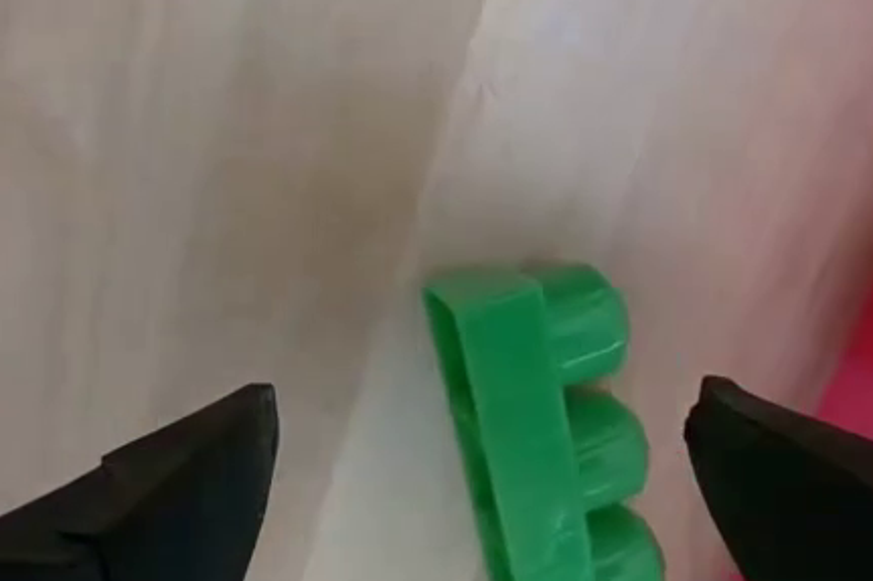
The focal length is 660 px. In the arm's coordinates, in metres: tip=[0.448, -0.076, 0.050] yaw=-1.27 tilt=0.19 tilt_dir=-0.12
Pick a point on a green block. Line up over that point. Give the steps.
Green block: pixel (549, 446)
Where the gripper would land: (466, 375)
Gap right in the image ≈ 0.017 m
Gap up in the image ≈ -0.015 m
Image right, in the arm's axes = (cos(yaw), sin(yaw)) = (cos(-1.27), sin(-1.27)) = (0.296, -0.955)
Image up, in the arm's axes = (-sin(yaw), cos(yaw)) = (0.955, 0.296)
Move = gap right × image right + gap up × image up = 0.017 × (0.296, -0.955) + (-0.015) × (0.955, 0.296) = (-0.009, -0.021) m
Target = tip + move = (0.448, -0.076) + (-0.009, -0.021) = (0.439, -0.097) m
Length of the move = √((-0.009)² + (-0.021)²) = 0.023 m
Already lined up (within 0.02 m)? 0.023 ≥ 0.02, so no
